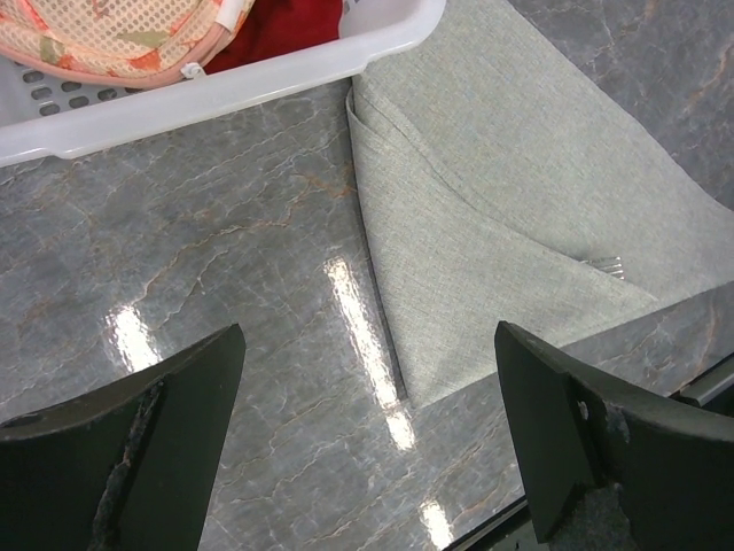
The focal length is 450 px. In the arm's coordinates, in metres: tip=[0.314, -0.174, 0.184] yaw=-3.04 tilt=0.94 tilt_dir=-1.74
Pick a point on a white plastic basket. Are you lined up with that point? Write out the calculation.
White plastic basket: at (44, 123)
Where the gripper would land if it went straight down: (286, 306)
Error right in the picture: about -0.111 m
Error up in the picture: about 0.079 m
Picture right, in the arm's axes = (cos(yaw), sin(yaw)) = (cos(-3.04), sin(-3.04)) = (-0.995, -0.101)
Picture up, in the arm's axes = (-sin(yaw), cos(yaw)) = (0.101, -0.995)
Move = error right * picture right + error up * picture up = -0.111 * (-0.995, -0.101) + 0.079 * (0.101, -0.995) = (0.118, -0.067) m
New position = tip + move = (0.314, -0.174) + (0.118, -0.067) = (0.432, -0.241) m
Length of the move = sqrt(0.118^2 + (-0.067)^2) = 0.136 m
Lined up (within 0.02 m)? 0.136 >= 0.02, so no
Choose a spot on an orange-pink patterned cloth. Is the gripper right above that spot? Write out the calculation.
Orange-pink patterned cloth: at (123, 43)
Where the gripper would land if it went straight down: (286, 306)
Error right in the picture: about -0.093 m
Error up in the picture: about 0.143 m
Picture right, in the arm's axes = (cos(yaw), sin(yaw)) = (cos(-3.04), sin(-3.04)) = (-0.995, -0.101)
Picture up, in the arm's axes = (-sin(yaw), cos(yaw)) = (0.101, -0.995)
Move = error right * picture right + error up * picture up = -0.093 * (-0.995, -0.101) + 0.143 * (0.101, -0.995) = (0.107, -0.133) m
New position = tip + move = (0.314, -0.174) + (0.107, -0.133) = (0.421, -0.307) m
Length of the move = sqrt(0.107^2 + (-0.133)^2) = 0.171 m
Lined up (within 0.02 m)? 0.171 >= 0.02, so no
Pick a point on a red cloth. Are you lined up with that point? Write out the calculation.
Red cloth: at (279, 28)
Where the gripper would land if it went straight down: (286, 306)
Error right in the picture: about -0.011 m
Error up in the picture: about 0.165 m
Picture right, in the arm's axes = (cos(yaw), sin(yaw)) = (cos(-3.04), sin(-3.04)) = (-0.995, -0.101)
Picture up, in the arm's axes = (-sin(yaw), cos(yaw)) = (0.101, -0.995)
Move = error right * picture right + error up * picture up = -0.011 * (-0.995, -0.101) + 0.165 * (0.101, -0.995) = (0.028, -0.163) m
New position = tip + move = (0.314, -0.174) + (0.028, -0.163) = (0.342, -0.337) m
Length of the move = sqrt(0.028^2 + (-0.163)^2) = 0.165 m
Lined up (within 0.02 m)? 0.165 >= 0.02, so no
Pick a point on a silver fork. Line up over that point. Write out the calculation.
Silver fork: at (610, 264)
Where the gripper would land if it went straight down: (286, 306)
Error right in the picture: about 0.296 m
Error up in the picture: about 0.030 m
Picture right, in the arm's axes = (cos(yaw), sin(yaw)) = (cos(-3.04), sin(-3.04)) = (-0.995, -0.101)
Picture up, in the arm's axes = (-sin(yaw), cos(yaw)) = (0.101, -0.995)
Move = error right * picture right + error up * picture up = 0.296 * (-0.995, -0.101) + 0.030 * (0.101, -0.995) = (-0.291, -0.060) m
New position = tip + move = (0.314, -0.174) + (-0.291, -0.060) = (0.023, -0.234) m
Length of the move = sqrt((-0.291)^2 + (-0.060)^2) = 0.297 m
Lined up before moving (within 0.02 m)? 0.297 >= 0.02, so no
